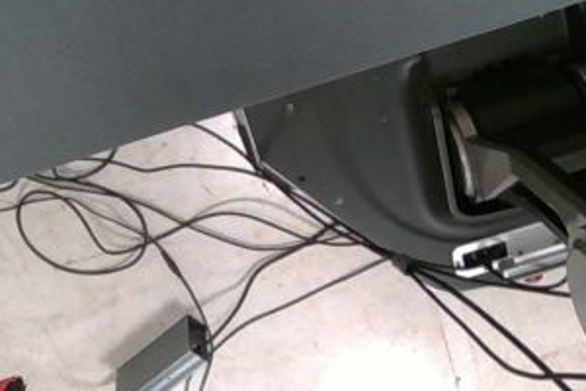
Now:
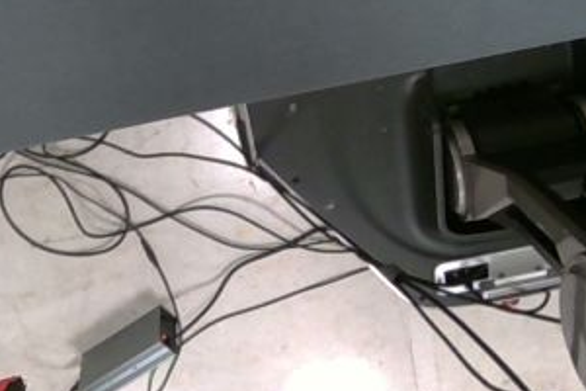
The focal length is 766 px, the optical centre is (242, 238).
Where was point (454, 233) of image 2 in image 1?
[466, 215]
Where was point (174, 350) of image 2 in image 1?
[206, 358]
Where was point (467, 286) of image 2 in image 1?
[487, 267]
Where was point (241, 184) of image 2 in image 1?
[253, 187]
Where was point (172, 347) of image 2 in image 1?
[204, 354]
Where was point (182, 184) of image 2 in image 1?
[196, 193]
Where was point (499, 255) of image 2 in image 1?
[514, 232]
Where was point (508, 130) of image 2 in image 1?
[508, 106]
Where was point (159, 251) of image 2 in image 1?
[180, 261]
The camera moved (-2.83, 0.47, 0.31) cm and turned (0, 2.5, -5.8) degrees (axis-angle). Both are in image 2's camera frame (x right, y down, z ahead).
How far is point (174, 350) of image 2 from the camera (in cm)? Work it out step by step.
In image 1: (206, 358)
Lens distortion: small
Corrected for the turn = (206, 358) rotated by (0, -2.5, 5.8) degrees = (160, 352)
Shift in x = 160 - 174 = -14 px
Pixels from centre = 160 - 242 = -82 px
Depth = (focal length * move right - pixels from centre * move ahead) / shift = (766 * (-2.83) - (-82) * 0.31) / (-14) = (-2167.78 - (-25.42)) / (-14) = -2142.36 / (-14) = 153.0 cm
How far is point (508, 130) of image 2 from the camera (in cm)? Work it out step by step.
In image 1: (508, 106)
Lens distortion: small
Corrected for the turn = (508, 106) rotated by (0, -2.5, 5.8) degrees = (483, 133)
Shift in x = 483 - 508 = -25 px
Pixels from centre = 483 - 242 = 241 px
Depth = (focal length * move right - pixels from centre * move ahead) / shift = (766 * (-2.83) - 241 * 0.31) / (-25) = (-2167.78 - 74.71) / (-25) = -2242.49 / (-25) = 89.7 cm
